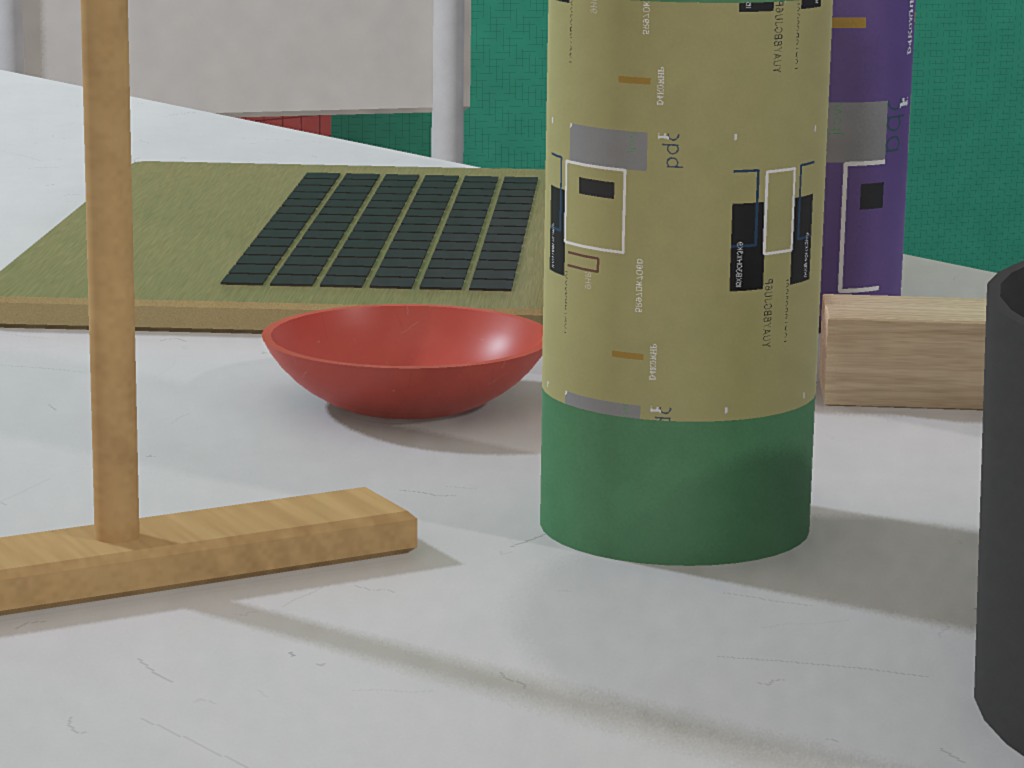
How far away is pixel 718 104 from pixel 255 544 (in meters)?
0.166

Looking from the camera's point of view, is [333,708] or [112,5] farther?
[112,5]

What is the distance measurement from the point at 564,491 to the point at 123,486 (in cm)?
12.2

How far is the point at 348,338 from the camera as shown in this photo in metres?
0.887

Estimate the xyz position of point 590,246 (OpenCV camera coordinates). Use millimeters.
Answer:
(21, -36, 680)

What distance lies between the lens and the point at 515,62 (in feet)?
13.463

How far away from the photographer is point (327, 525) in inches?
26.90

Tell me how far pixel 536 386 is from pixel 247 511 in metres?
0.209

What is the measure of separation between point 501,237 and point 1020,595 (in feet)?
1.789

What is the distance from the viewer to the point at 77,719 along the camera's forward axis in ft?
1.890

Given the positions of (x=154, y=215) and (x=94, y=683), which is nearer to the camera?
(x=94, y=683)

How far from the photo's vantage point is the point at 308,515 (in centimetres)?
69.0

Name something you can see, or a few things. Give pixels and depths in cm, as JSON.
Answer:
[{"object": "bowl", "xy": [405, 346], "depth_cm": 89.1}]

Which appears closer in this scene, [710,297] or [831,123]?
[710,297]

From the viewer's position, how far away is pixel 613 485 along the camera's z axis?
690mm

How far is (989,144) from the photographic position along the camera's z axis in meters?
4.373

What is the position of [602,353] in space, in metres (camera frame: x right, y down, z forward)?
(0.024, -0.008, 0.684)

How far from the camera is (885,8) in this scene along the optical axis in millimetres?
939
